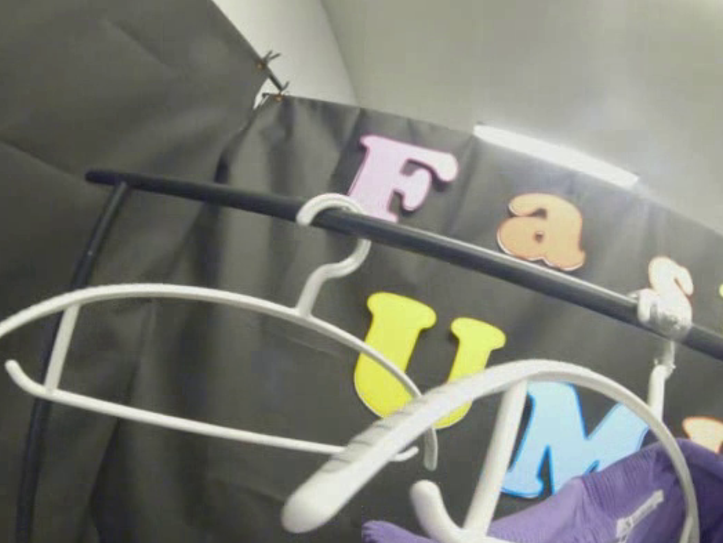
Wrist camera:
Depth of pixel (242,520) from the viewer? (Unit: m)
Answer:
About 0.759 meters.
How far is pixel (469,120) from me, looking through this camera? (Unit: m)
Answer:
About 2.980 meters.
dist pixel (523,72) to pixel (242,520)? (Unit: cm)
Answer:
About 279.4 centimeters.
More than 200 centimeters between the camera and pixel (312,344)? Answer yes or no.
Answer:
No.
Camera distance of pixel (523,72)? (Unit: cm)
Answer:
About 230.0 centimeters.
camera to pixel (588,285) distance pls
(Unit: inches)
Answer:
About 11.1 inches.
